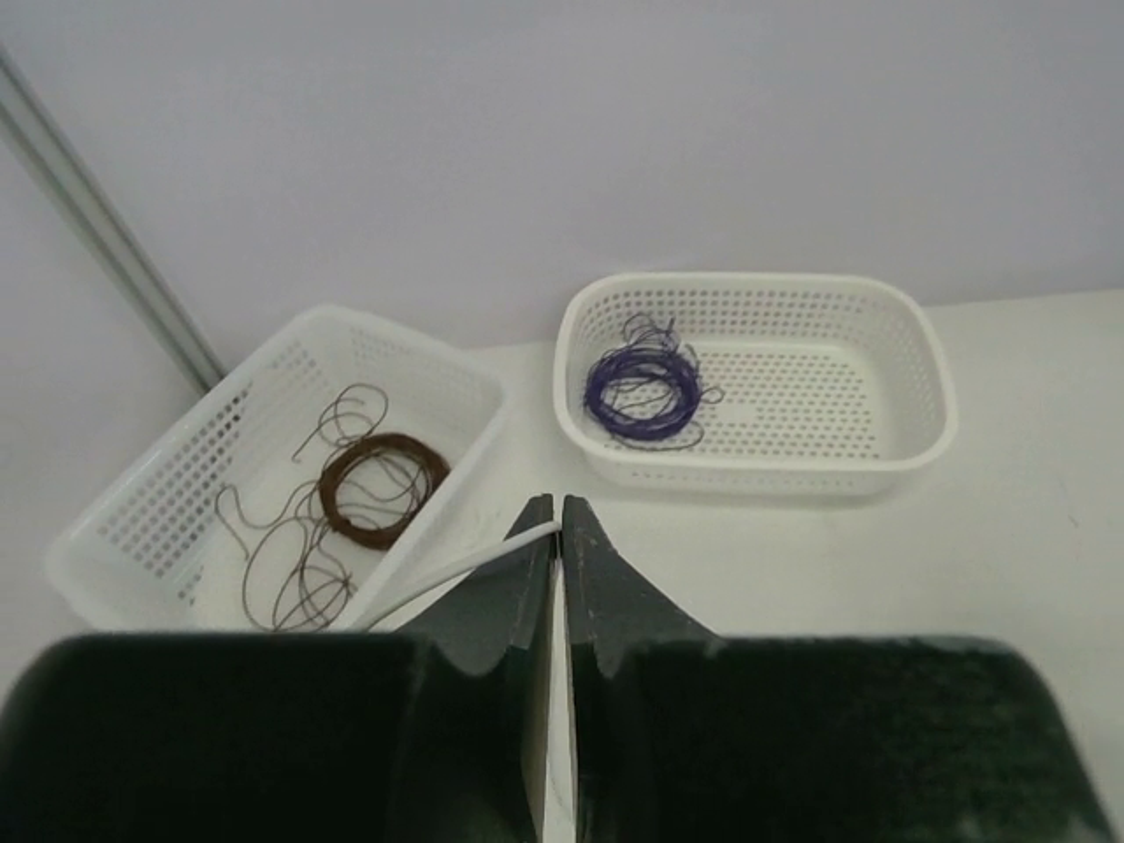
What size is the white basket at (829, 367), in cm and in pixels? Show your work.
Physical size ≈ 35.8 cm
Opposite edges: (553, 378), (950, 389)
Apparent size = √((950 - 553)² + (389 - 378)²) = 397 px
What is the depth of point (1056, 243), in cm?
73.3
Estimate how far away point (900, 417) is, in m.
0.67
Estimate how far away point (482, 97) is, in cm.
57.0
